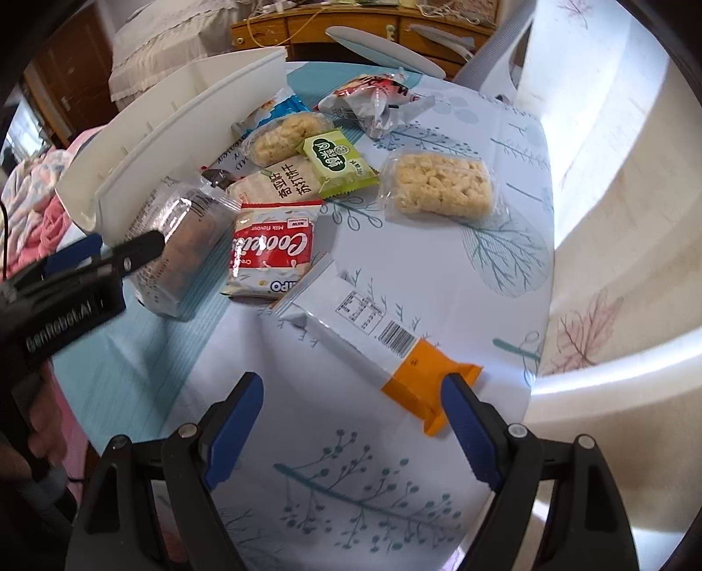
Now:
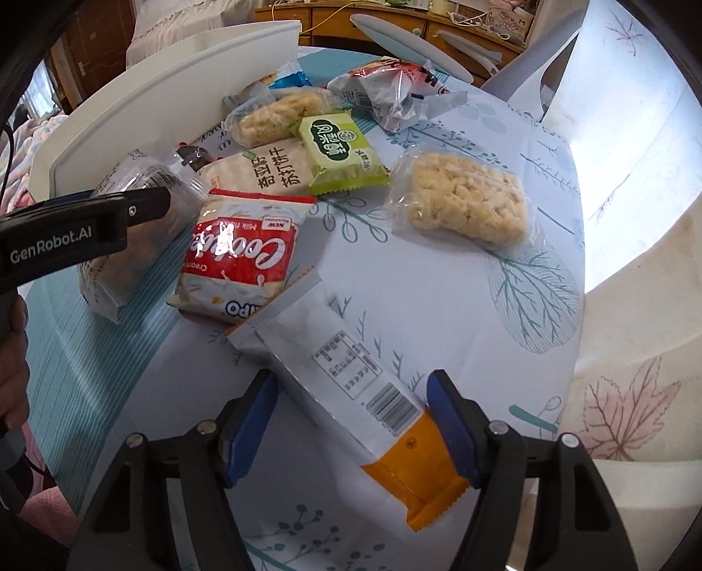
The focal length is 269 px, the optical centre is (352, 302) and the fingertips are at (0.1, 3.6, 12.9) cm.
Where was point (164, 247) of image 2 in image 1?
[208, 253]
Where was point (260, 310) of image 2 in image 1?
[295, 285]
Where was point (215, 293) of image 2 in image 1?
[261, 278]
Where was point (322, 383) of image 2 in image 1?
[345, 326]
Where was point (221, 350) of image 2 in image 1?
[268, 319]
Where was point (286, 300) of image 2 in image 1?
[311, 277]
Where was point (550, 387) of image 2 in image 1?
[528, 324]
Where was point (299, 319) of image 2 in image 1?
[322, 288]
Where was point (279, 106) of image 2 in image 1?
[284, 131]
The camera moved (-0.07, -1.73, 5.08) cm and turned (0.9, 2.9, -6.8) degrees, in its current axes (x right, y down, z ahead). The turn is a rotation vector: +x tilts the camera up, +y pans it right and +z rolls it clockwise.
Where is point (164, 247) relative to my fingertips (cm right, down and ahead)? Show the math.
Same point in image 1: (208, 253)
Lens distortion: too large to triangulate
Depth by eye ~ 13.8 cm
Right of the camera ~ -11.9 cm
Down from the camera ~ -3.5 cm
Offset = (right, down, depth) - fingertips = (-11.9, -3.5, 13.8) - (0.1, 3.6, 12.9) = (-12.0, -7.1, 0.9) cm
Would the fingertips close on that exact spot? no
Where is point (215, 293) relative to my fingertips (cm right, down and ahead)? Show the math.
Same point in image 1: (261, 278)
Lens distortion: too large to triangulate
Depth by eye ~ 11.8 cm
Right of the camera ~ -6.6 cm
Down from the camera ~ -0.5 cm
Offset = (right, down, depth) - fingertips = (-6.6, -0.5, 11.8) - (0.1, 3.6, 12.9) = (-6.7, -4.1, -1.1) cm
Would the fingertips close on that exact spot? no
